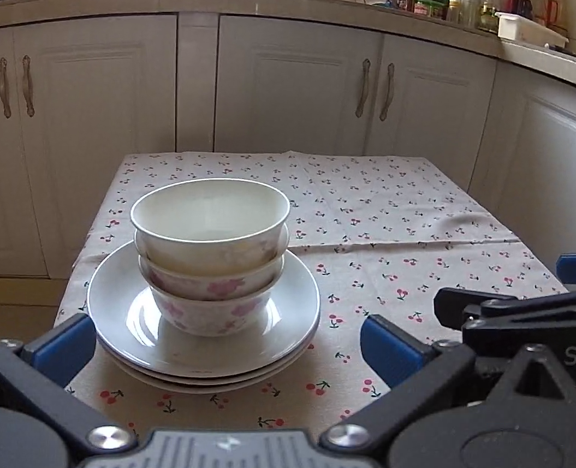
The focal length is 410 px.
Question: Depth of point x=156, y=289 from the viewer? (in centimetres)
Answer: 25.8 centimetres

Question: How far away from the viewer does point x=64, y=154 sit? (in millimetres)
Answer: 834 millimetres

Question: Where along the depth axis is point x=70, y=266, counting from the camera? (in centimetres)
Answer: 99.1 centimetres

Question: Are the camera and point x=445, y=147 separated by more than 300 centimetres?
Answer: nope

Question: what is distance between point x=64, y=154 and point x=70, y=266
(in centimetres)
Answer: 32.8 centimetres

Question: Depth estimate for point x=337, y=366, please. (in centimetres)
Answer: 31.4 centimetres

